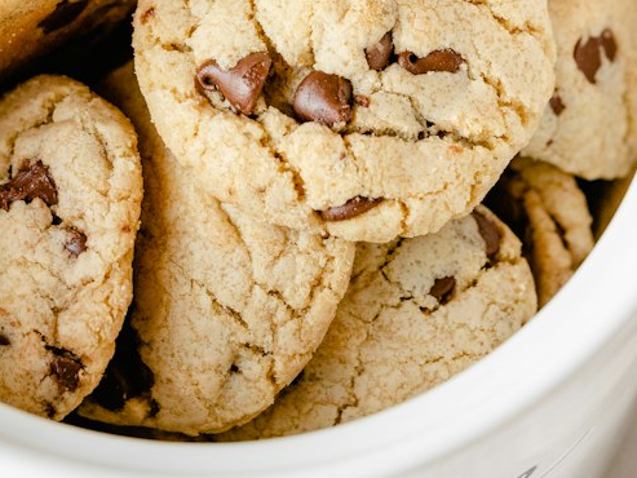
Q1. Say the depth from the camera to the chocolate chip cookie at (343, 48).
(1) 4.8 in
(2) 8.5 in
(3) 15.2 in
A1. (3)

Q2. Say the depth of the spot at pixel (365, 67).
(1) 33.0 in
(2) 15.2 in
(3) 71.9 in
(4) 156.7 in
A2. (2)

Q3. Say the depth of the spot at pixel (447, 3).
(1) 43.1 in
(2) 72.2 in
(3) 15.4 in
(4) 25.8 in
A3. (3)

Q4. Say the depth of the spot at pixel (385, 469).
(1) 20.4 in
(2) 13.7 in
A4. (2)

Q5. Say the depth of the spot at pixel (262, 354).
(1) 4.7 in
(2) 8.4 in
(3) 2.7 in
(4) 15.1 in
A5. (4)

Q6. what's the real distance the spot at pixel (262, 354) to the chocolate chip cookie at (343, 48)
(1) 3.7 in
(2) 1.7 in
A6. (2)

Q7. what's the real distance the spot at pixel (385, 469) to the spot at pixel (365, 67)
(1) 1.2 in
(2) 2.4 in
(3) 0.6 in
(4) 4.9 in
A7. (2)

